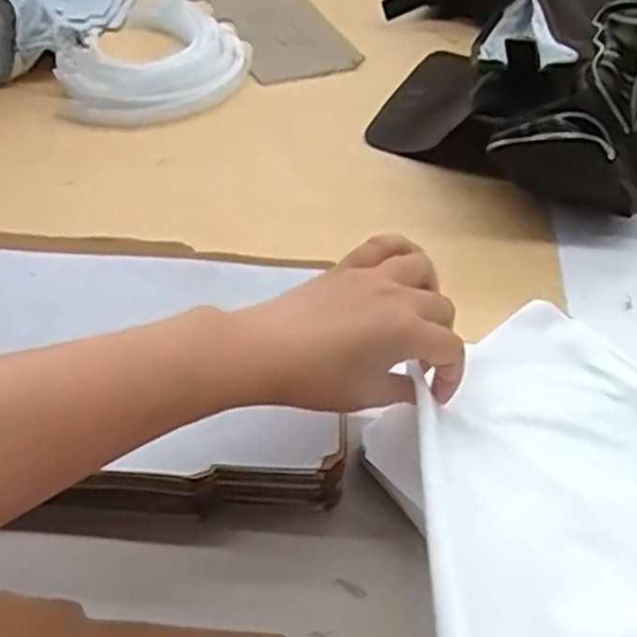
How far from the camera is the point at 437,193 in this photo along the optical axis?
2.151 ft

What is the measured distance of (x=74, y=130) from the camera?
0.69 metres

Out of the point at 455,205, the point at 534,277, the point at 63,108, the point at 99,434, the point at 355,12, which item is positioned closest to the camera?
the point at 99,434

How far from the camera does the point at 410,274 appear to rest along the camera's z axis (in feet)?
1.36

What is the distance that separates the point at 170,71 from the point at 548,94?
1.245 ft

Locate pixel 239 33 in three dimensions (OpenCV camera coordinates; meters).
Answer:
(-0.091, -0.330, 0.852)

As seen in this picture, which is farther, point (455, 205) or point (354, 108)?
point (354, 108)

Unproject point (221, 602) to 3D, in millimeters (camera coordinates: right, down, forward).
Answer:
(-52, 153, 397)

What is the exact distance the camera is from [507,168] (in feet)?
2.20

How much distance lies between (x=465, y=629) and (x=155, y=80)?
0.63m

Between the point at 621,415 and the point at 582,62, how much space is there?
1.084 feet

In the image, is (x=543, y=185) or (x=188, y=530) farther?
(x=543, y=185)

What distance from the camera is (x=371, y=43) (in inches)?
33.60

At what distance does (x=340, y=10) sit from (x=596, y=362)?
61.8cm

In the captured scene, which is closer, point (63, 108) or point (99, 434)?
point (99, 434)

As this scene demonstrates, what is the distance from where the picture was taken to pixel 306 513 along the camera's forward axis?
1.413ft

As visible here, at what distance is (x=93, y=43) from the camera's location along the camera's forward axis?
2.615 ft

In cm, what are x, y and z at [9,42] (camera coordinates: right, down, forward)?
(-30.5, -27.3, 73.0)

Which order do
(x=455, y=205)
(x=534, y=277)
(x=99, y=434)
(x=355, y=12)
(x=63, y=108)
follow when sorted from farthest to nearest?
(x=355, y=12) → (x=63, y=108) → (x=455, y=205) → (x=534, y=277) → (x=99, y=434)

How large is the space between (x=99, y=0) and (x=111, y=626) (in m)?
0.75

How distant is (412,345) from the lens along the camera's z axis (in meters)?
0.39

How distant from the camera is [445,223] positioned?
625mm

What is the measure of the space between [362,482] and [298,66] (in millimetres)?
526
